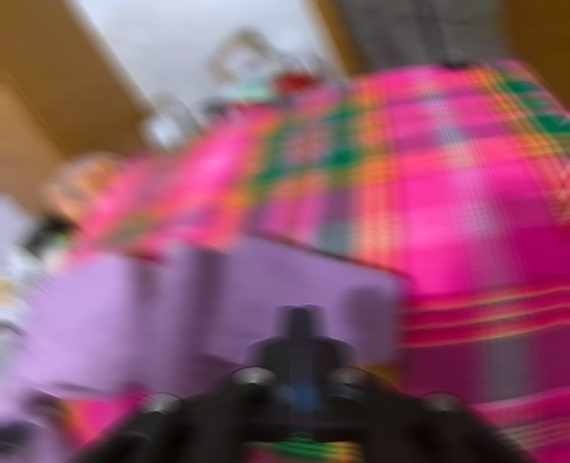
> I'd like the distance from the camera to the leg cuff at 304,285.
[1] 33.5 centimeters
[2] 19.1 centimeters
[2] 19.1 centimeters
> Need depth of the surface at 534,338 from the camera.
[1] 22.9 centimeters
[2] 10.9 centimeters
[2] 10.9 centimeters
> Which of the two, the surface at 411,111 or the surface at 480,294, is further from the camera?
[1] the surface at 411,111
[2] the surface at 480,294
[1] the surface at 411,111
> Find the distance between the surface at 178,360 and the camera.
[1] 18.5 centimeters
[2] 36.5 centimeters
[1] 18.5 centimeters
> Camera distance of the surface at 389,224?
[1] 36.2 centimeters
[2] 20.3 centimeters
[2] 20.3 centimeters
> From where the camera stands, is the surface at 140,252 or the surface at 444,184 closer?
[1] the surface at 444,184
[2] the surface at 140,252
[1] the surface at 444,184
